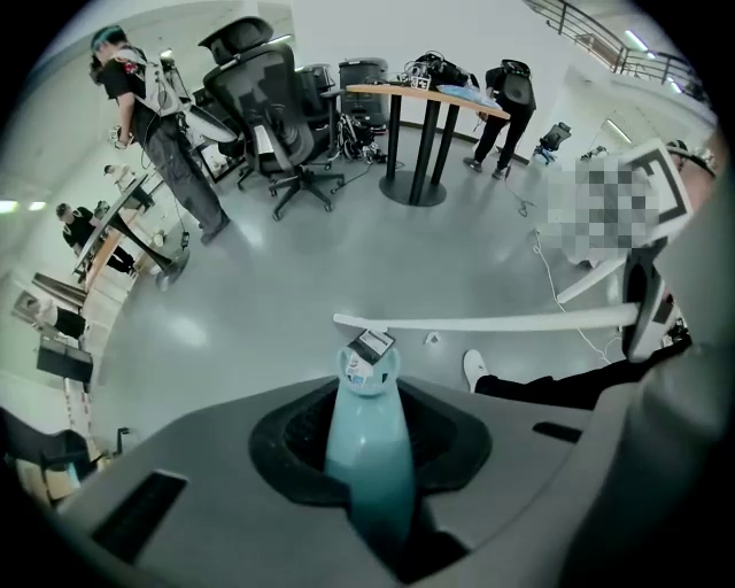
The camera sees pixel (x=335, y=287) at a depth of 962mm.
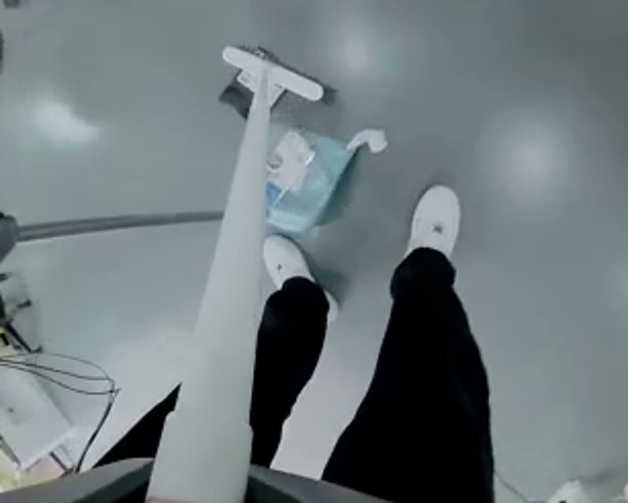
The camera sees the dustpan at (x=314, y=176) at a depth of 841mm.
